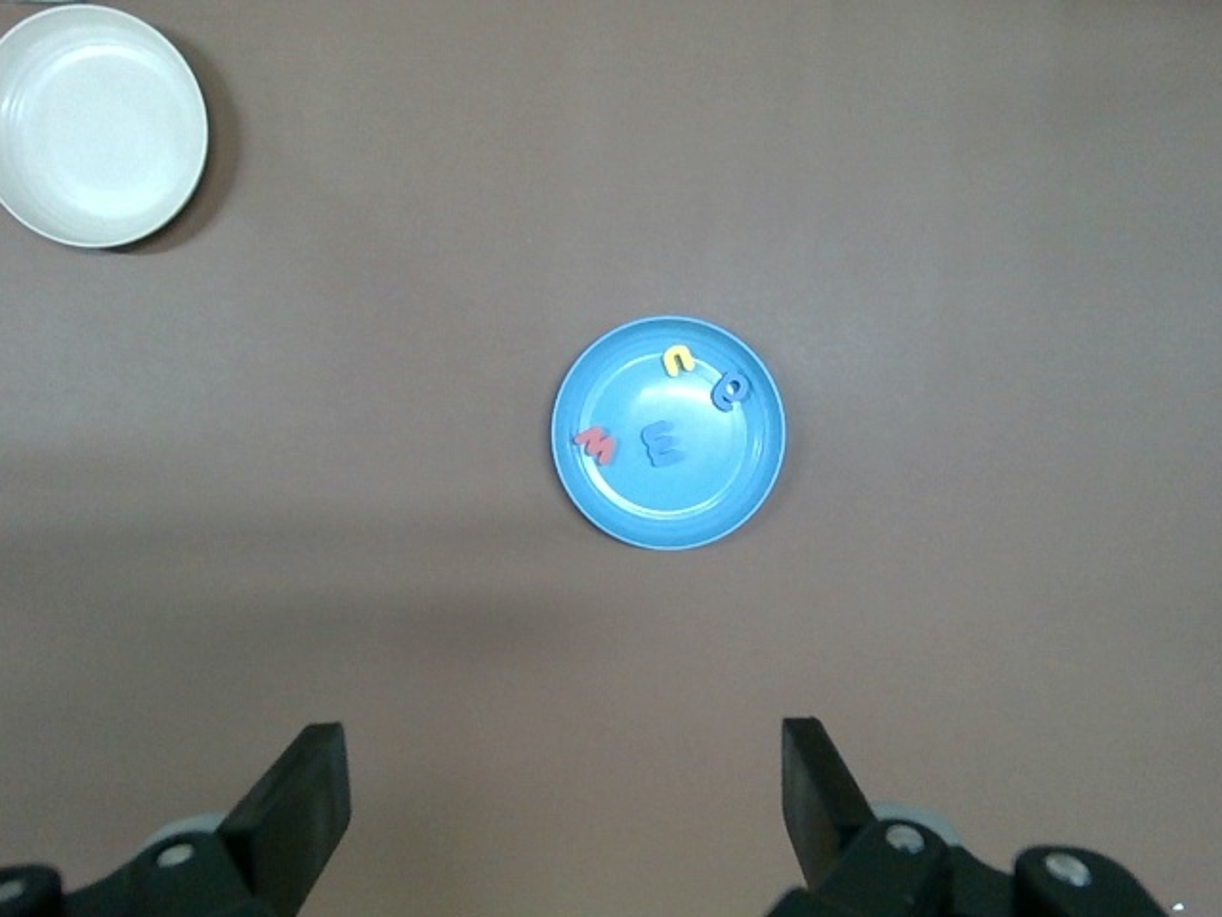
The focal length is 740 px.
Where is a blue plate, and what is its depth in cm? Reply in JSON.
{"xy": [669, 512], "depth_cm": 64.7}
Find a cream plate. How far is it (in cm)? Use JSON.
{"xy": [98, 125], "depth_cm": 63.3}
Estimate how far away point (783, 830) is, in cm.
67.2
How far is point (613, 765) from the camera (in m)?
0.671
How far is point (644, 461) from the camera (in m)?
0.647
